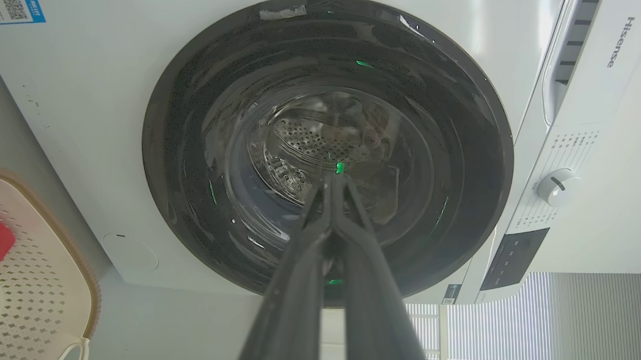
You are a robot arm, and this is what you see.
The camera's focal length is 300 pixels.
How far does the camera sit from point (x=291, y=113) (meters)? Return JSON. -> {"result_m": 0.426}
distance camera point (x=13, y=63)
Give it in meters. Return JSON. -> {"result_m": 0.418}
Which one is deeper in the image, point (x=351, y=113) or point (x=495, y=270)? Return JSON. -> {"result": "point (x=495, y=270)"}
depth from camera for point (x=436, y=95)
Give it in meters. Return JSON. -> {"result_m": 0.322}
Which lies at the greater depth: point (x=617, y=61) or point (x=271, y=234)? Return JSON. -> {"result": "point (x=271, y=234)"}
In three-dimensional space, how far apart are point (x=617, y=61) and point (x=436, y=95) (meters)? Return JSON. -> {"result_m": 0.249}
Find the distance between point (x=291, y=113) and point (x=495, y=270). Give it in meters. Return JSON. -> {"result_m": 0.481}
